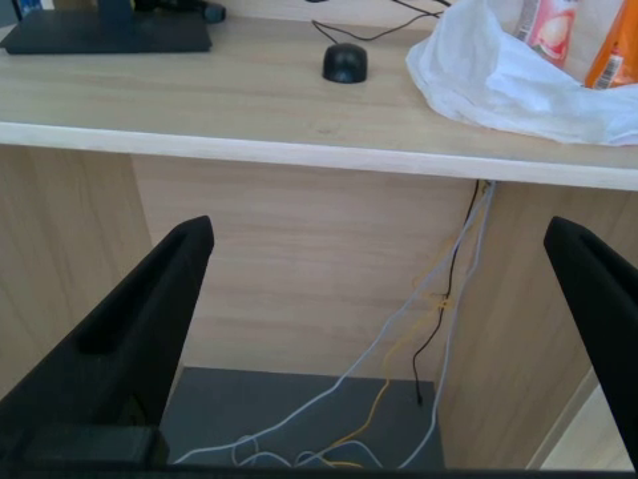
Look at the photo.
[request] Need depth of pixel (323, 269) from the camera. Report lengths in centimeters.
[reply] 106.9
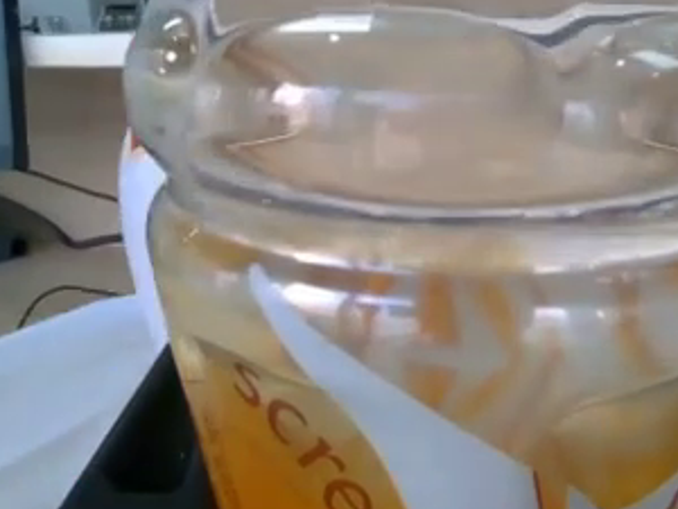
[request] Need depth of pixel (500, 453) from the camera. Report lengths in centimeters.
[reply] 6.8
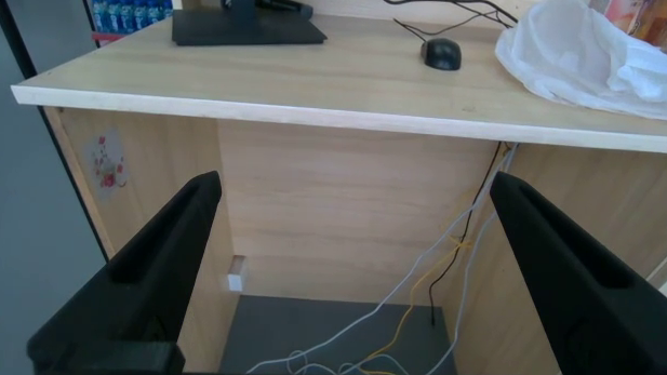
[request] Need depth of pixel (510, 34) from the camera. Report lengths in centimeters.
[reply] 52.0
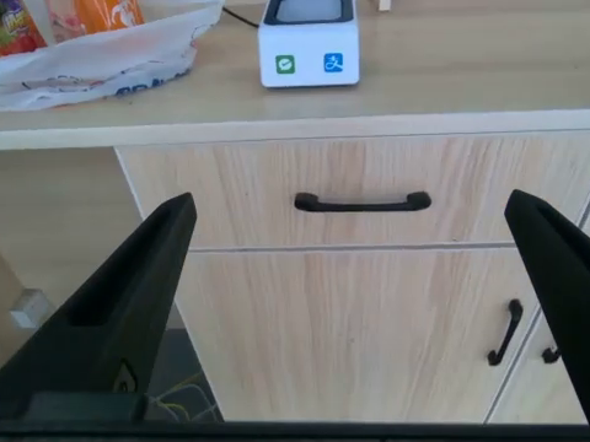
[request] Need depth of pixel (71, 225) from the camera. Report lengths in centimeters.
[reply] 112.9
